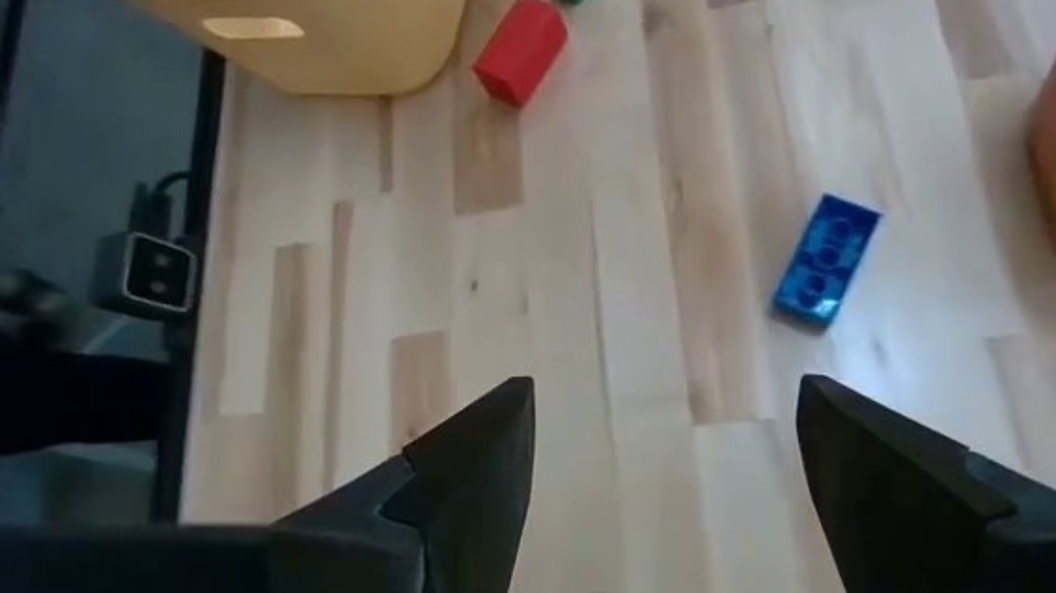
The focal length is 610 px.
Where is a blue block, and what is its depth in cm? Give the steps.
Pixel: (814, 282)
Opposite edges: (798, 317), (853, 206)
Size in the image = sqrt((853 - 798)^2 + (317 - 206)^2) = 124 px
Actual size ≈ 6.7 cm
Distance from the camera = focal length * actual size / size in the image = 610 * 6.7 / 124 = 33.0 cm
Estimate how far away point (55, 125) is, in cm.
179.5
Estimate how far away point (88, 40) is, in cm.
186.4
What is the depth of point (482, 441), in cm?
7.8
